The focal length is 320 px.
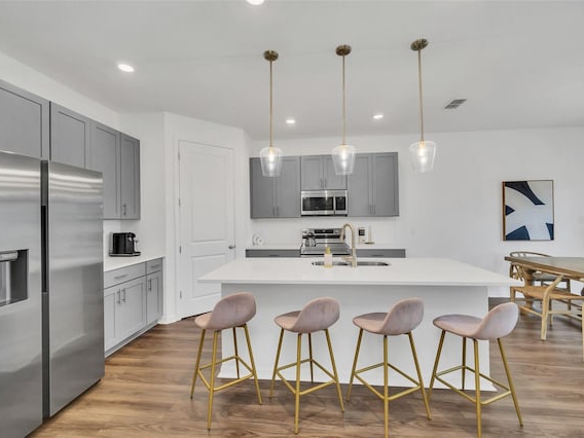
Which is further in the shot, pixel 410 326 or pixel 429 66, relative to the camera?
pixel 429 66

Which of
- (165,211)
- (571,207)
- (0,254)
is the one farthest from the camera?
(571,207)

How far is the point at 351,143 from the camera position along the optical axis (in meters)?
5.28

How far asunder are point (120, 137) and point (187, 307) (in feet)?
7.30

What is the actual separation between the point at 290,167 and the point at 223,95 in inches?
72.3

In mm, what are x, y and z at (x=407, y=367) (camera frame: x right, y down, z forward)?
(861, 1106, 2387)

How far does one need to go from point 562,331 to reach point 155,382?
419 centimetres

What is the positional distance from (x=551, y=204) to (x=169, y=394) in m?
5.70

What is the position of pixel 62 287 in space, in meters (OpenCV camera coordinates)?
(-1.54, 0.46, 2.10)

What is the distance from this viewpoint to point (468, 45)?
255 centimetres

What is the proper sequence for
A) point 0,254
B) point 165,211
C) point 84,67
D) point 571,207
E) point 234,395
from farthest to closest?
point 571,207, point 165,211, point 84,67, point 234,395, point 0,254

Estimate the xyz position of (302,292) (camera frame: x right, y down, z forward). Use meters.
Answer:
(0.08, 0.57, 2.48)

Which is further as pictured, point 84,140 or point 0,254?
point 84,140

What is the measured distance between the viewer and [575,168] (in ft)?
16.2

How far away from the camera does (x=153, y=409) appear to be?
215 cm

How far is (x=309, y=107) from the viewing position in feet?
12.6

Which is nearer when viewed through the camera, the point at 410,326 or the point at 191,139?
the point at 410,326

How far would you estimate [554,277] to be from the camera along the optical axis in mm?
4392

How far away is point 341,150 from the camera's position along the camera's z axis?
259 centimetres

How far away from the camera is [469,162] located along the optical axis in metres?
5.10

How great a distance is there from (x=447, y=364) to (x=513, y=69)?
2.67 m

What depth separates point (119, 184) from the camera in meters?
3.61

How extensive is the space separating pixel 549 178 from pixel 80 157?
20.7 ft
